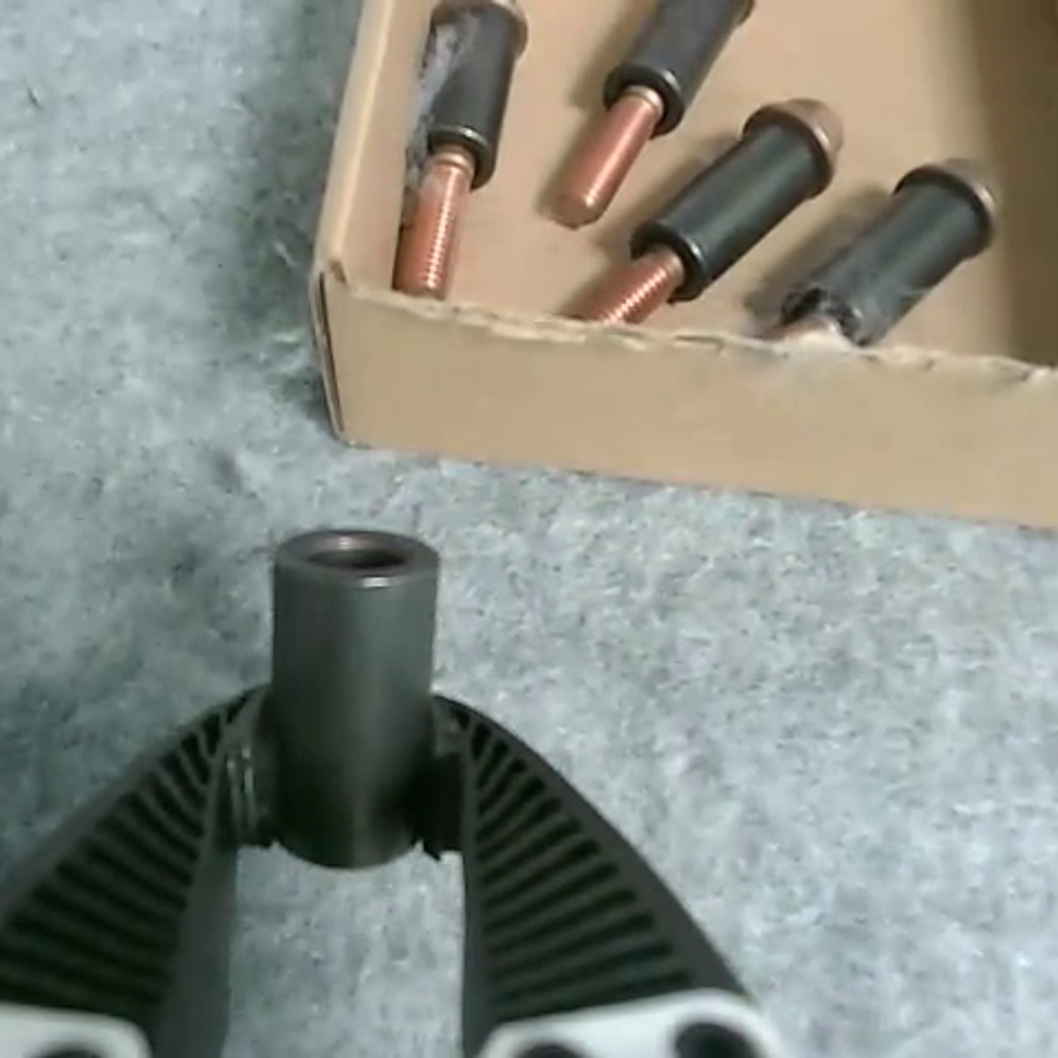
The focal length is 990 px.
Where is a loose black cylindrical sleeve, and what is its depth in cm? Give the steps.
Location: (355, 664)
Opposite edges: (270, 695), (431, 701)
Size in the image = sqrt((431 - 270)**2 + (701 - 695)**2) = 161 px
Actual size ~ 1.8 cm
Distance = focal length * actual size / size in the image = 990 * 1.8 / 161 = 11.1 cm
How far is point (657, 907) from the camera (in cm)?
8.7
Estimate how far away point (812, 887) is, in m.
0.150
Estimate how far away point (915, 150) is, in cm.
20.9
